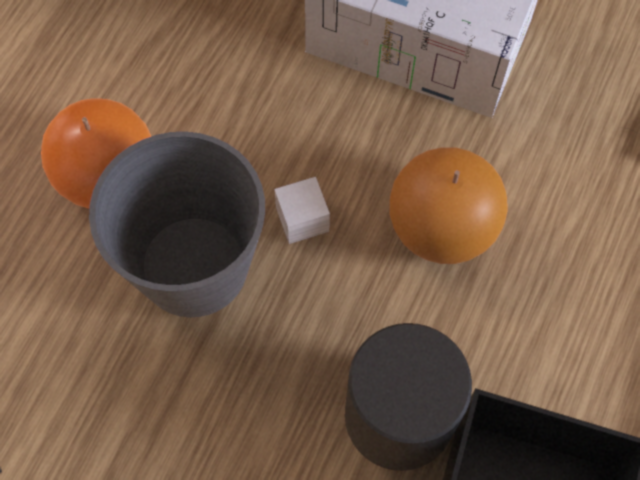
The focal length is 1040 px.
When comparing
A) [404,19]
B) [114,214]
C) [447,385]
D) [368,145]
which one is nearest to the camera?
[447,385]

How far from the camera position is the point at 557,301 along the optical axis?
580 millimetres

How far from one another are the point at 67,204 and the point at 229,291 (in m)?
0.122

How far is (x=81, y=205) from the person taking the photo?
578mm

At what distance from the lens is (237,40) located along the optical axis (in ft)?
2.121

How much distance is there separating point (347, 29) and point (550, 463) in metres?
0.266

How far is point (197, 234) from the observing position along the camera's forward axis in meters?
0.590

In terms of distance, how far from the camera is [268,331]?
0.572 metres

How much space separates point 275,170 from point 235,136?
3.3 centimetres

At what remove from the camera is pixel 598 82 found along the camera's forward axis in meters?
0.636

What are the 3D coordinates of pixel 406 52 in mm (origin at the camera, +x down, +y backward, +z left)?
(-108, -600, -50)

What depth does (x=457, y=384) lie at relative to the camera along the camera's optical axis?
48.9 cm

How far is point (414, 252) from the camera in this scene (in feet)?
1.859

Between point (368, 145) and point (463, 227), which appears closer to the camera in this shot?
point (463, 227)

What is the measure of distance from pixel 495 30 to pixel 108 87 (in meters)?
0.233

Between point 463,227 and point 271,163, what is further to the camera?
point 271,163

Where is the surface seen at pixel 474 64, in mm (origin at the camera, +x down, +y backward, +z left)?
(-98, -584, -86)
